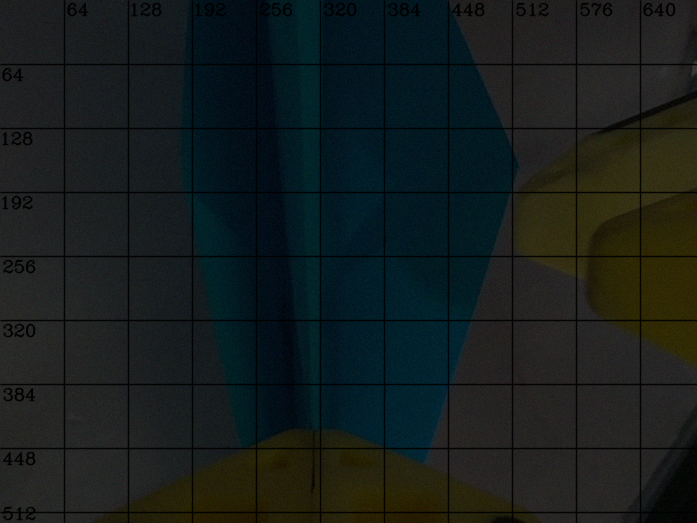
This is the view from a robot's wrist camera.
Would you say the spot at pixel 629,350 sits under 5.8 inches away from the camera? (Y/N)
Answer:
N
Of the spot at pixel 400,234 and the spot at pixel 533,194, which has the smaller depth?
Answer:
spot at pixel 400,234
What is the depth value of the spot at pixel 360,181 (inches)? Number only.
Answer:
3.6
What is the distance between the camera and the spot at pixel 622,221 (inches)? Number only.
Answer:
3.5
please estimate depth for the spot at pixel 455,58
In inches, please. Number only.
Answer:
3.6
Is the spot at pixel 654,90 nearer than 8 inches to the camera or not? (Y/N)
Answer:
N
